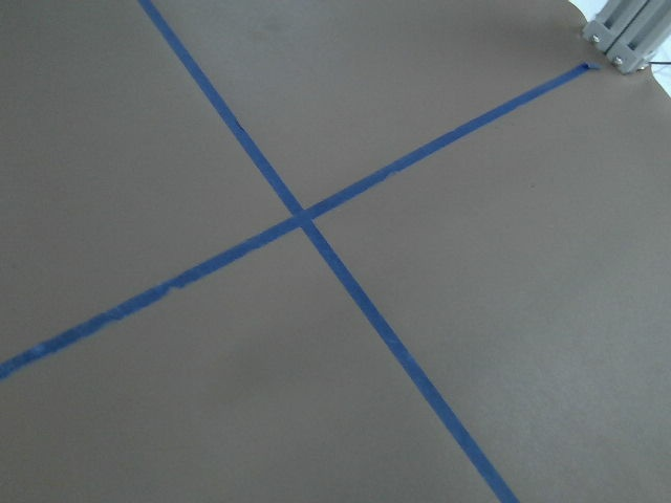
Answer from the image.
**How much farther away does the spot at pixel 50,96 sit than the spot at pixel 86,377?**
82 mm

**Say which is more distant from the camera: the spot at pixel 334,221 or the spot at pixel 3,320.**
The spot at pixel 334,221

**Along the viewing direction, how far away is the spot at pixel 433,178?**
392 mm

